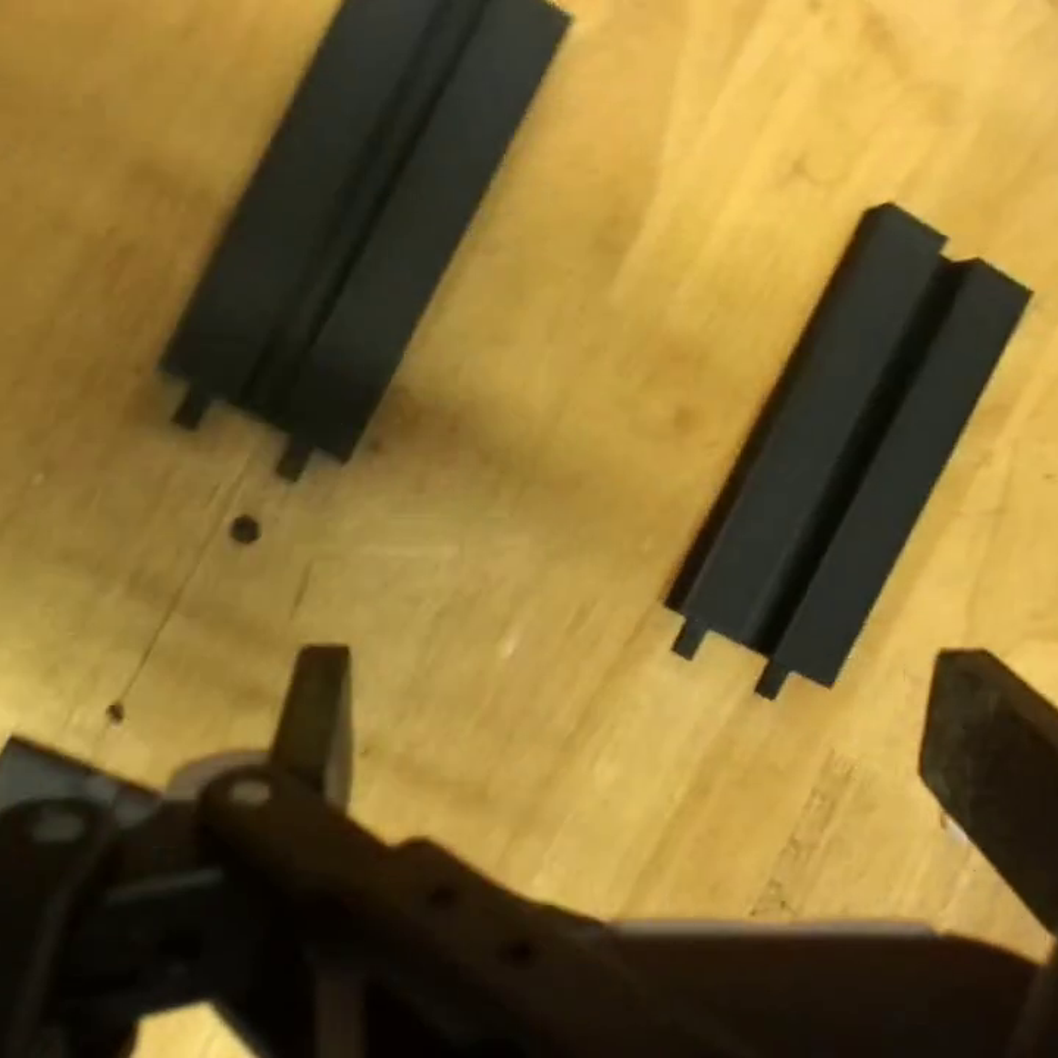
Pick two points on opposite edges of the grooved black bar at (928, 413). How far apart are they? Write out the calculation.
Real span ≈ 15.3 cm
Edge pixels: (806, 675), (995, 271)
Span in pixels = sqrt((995 - 806)^2 + (675 - 271)^2) = 446 px
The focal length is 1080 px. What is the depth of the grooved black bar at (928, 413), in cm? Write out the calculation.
Distance from the camera = focal length * real span / span in pixels = 1080 * 15.3 / 446 = 37.0 cm
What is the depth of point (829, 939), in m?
0.09
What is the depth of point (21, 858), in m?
0.10
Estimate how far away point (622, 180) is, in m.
0.35
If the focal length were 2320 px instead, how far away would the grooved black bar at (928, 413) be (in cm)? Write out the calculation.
Distance from the camera = focal length * real span / span in pixels = 2320 * 15.3 / 446 = 79.6 cm
